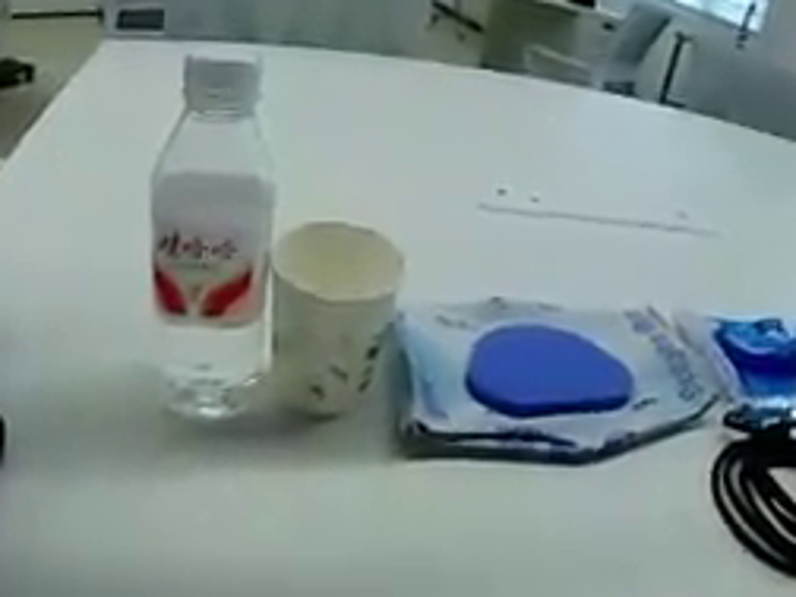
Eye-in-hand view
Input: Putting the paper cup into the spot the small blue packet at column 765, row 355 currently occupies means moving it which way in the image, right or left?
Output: Right
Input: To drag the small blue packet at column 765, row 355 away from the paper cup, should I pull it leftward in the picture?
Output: No
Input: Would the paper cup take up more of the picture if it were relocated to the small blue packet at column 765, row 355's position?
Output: No
